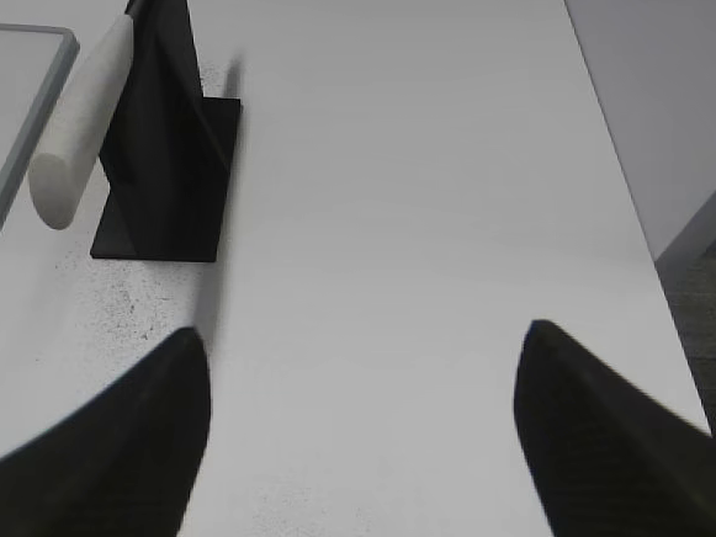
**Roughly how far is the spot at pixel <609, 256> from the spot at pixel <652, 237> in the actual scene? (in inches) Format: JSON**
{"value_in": 1.5}

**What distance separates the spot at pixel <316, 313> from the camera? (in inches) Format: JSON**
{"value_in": 15.2}

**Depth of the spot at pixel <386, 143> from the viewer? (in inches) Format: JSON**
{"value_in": 18.6}

